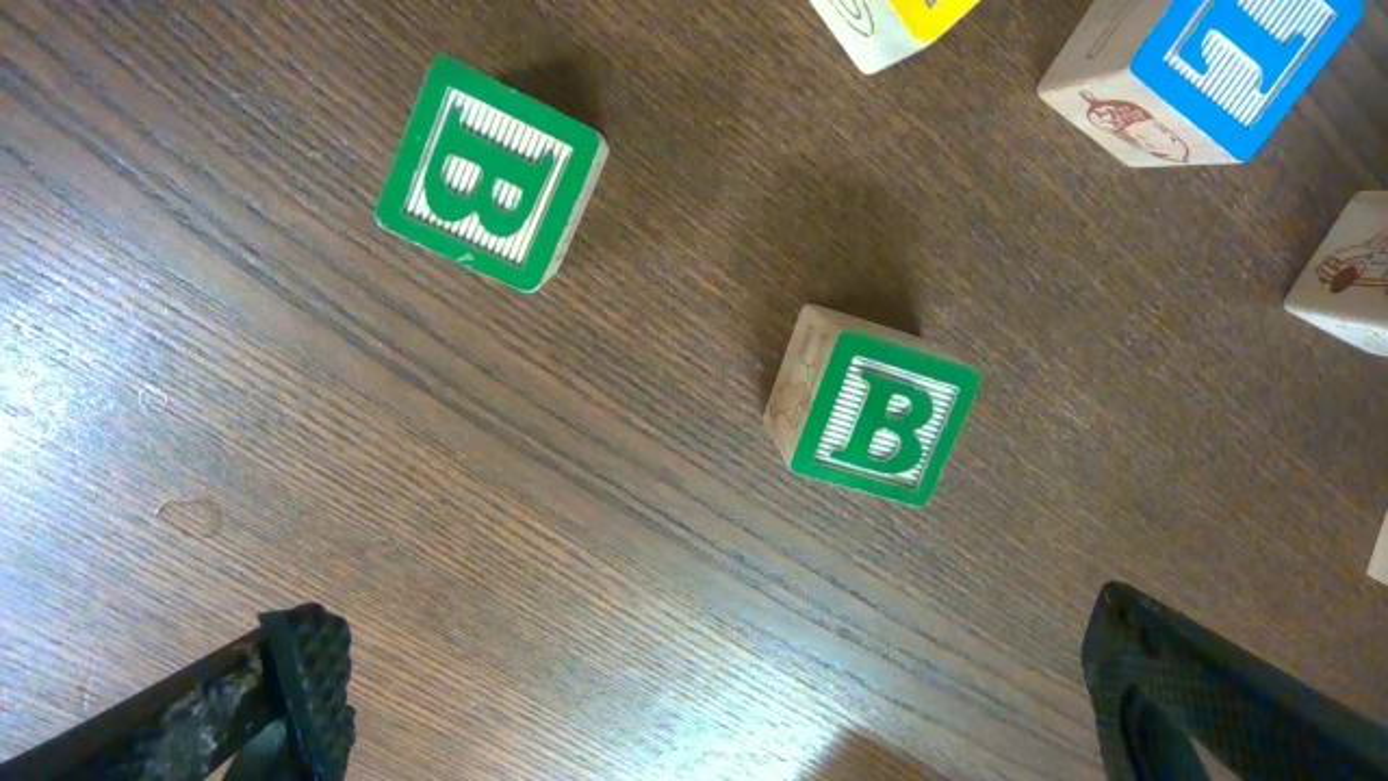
Going sideways from the left border of the picture to the block at (x=499, y=161), would the path cross the cube at (x=1178, y=79)'s horizontal position? No.
Viewed from the camera, which direction does the cube at (x=1178, y=79) move if it trades places with the block at (x=499, y=161): right or left? Left.
